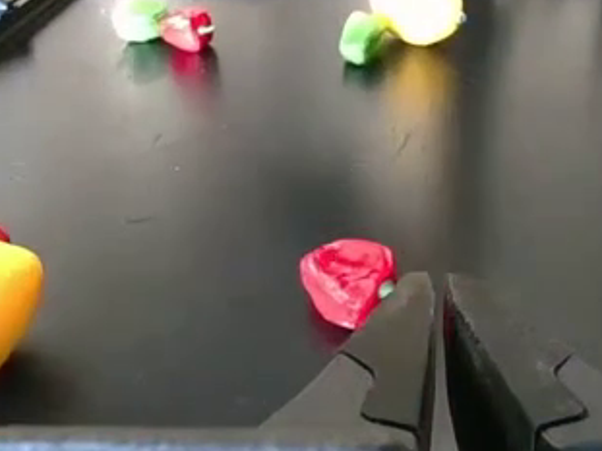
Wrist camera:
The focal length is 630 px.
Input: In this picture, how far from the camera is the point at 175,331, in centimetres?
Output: I'd say 24.1 centimetres.
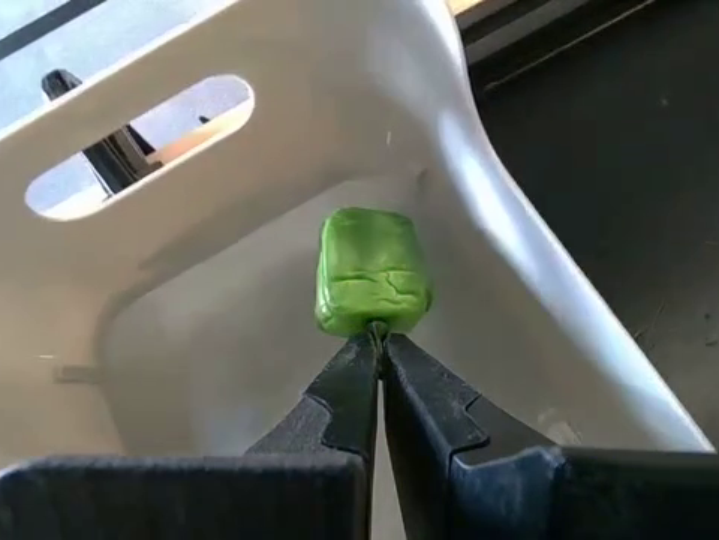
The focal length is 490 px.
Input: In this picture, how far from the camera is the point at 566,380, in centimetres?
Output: I'd say 13.2 centimetres.
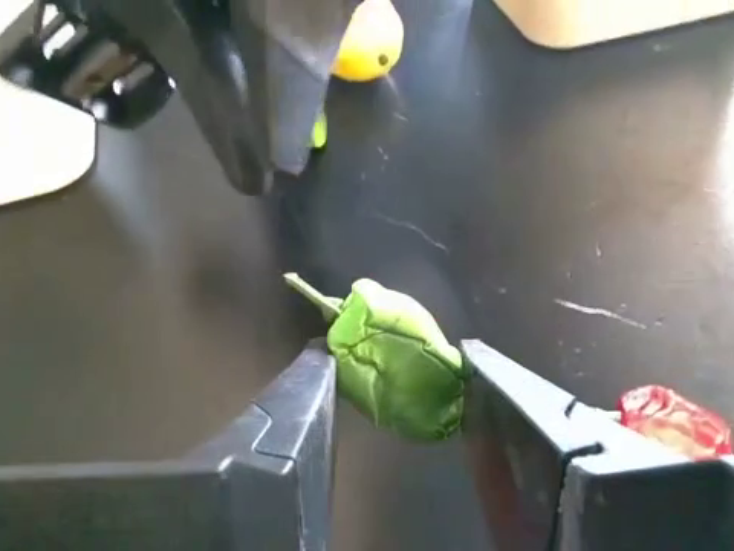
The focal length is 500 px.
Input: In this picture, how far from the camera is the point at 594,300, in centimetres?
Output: I'd say 21.1 centimetres.
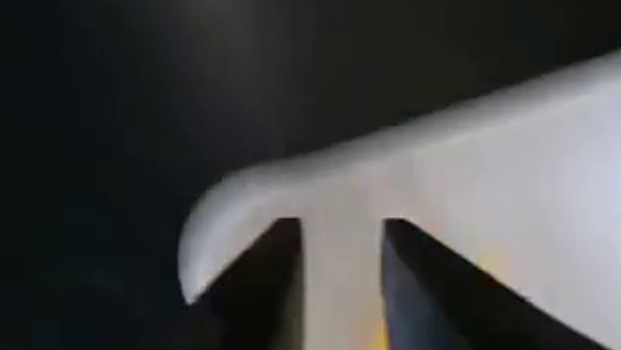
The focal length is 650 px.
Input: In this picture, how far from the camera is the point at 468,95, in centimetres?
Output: I'd say 24.6 centimetres.
